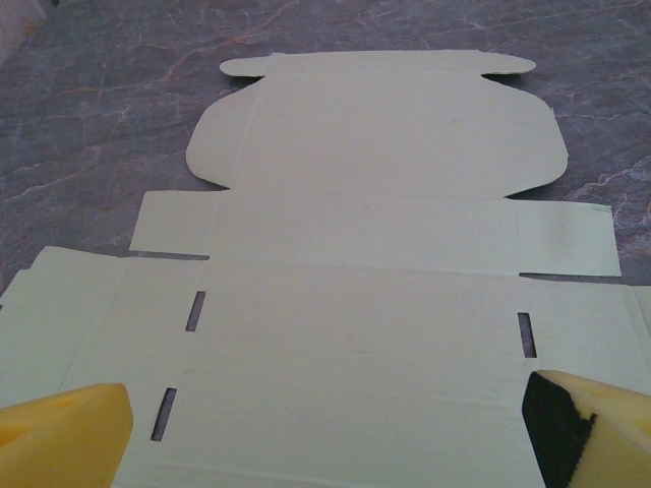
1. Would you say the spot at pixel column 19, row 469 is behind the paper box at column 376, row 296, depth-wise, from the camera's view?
no
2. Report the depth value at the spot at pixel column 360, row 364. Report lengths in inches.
6.5 inches
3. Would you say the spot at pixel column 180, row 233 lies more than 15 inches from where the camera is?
no
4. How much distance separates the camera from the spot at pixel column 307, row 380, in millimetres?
163 millimetres
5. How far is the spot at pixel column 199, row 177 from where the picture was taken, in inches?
9.1 inches
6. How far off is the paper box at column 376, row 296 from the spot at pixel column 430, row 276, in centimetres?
2.7 centimetres
